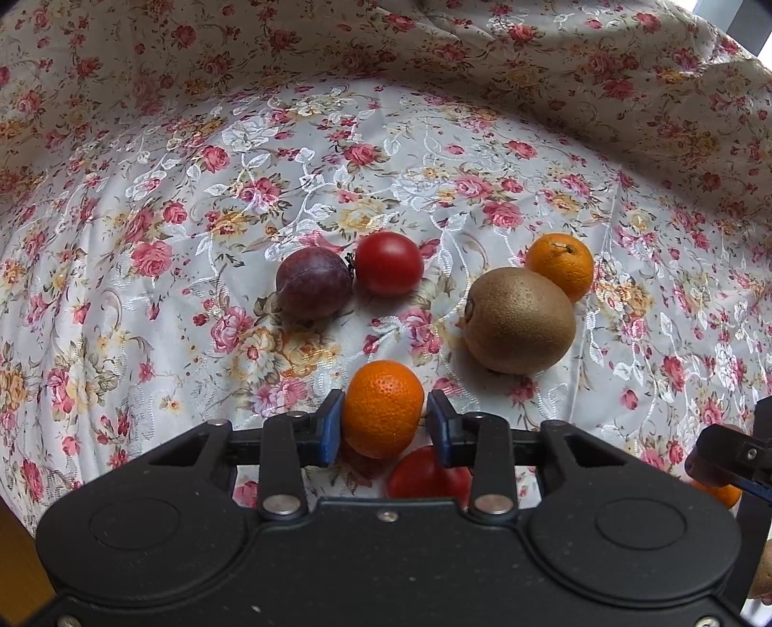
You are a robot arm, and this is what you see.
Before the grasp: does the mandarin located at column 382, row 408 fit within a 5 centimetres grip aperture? yes
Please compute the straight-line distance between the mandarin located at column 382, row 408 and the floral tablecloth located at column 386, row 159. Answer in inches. 6.9 inches
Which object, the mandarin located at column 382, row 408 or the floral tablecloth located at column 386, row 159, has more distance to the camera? the floral tablecloth
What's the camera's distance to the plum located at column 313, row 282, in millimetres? 157 millimetres
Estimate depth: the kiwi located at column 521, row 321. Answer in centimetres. 14.6 centimetres
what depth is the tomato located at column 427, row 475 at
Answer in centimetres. 12.6 centimetres
